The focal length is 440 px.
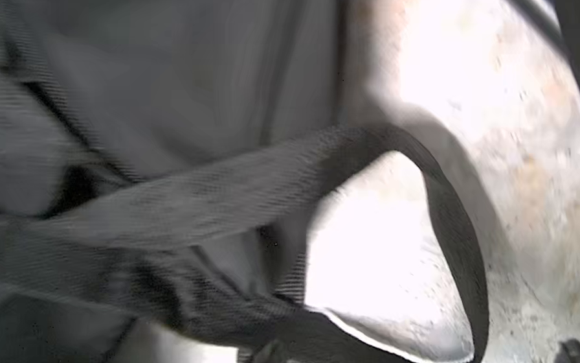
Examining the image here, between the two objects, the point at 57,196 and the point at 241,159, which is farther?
the point at 57,196

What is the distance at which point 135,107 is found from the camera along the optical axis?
162 mm

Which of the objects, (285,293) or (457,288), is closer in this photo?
(457,288)

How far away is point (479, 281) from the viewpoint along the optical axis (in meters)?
0.154

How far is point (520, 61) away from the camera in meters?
0.158

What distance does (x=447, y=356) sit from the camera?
169 millimetres

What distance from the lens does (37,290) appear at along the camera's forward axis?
176mm

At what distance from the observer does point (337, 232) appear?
18.1cm

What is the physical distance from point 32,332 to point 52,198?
4.1 centimetres

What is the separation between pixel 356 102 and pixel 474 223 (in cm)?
6.6

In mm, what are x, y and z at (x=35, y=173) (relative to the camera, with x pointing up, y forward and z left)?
(5, 185, 85)

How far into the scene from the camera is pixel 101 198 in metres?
0.171

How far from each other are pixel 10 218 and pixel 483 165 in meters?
0.171

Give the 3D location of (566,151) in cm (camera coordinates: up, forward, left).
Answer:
(1.0, 15.4, -11.0)

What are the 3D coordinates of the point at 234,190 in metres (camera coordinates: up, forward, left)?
(-0.002, 0.156, 0.016)

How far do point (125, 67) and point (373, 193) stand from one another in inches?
3.82

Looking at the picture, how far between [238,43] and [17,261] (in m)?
0.100

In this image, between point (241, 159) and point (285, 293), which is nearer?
point (241, 159)

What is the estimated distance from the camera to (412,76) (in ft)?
0.562

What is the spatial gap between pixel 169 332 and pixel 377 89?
0.395 ft

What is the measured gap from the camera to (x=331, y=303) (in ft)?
0.597
